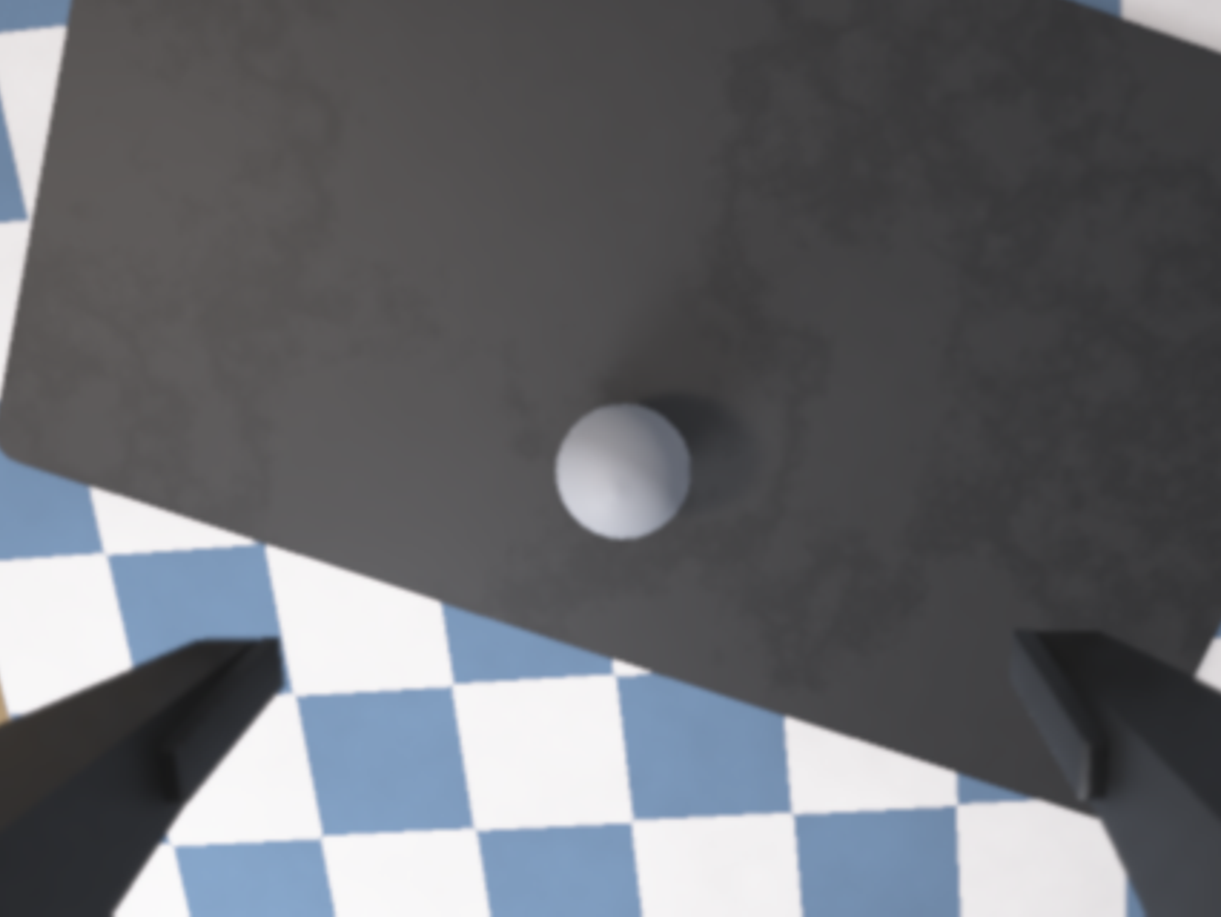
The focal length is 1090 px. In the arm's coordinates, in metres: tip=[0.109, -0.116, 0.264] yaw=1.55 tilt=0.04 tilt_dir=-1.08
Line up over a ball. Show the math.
Ball: at (623, 471)
Where the gripper would land: (709, 321)
Error right in the image ≈ -0.025 m
Error up in the image ≈ -0.039 m
Image right, in the arm's axes = (cos(yaw), sin(yaw)) = (cos(1.55), sin(1.55)) = (0.021, 1.000)
Image up, in the arm's axes = (-sin(yaw), cos(yaw)) = (-1.000, 0.021)
Move = error right · image right + error up · image up = -0.025 · (0.021, 1.000) + (-0.039) · (-1.000, 0.021) = (0.038, -0.026) m
Goal = tip + move = (0.109, -0.116) + (0.038, -0.026) = (0.147, -0.142) m
Length of the move = √(0.038² + (-0.026)²) = 0.046 m
Lined up before the move (within 0.02 m)? 0.046 ≥ 0.02, so no
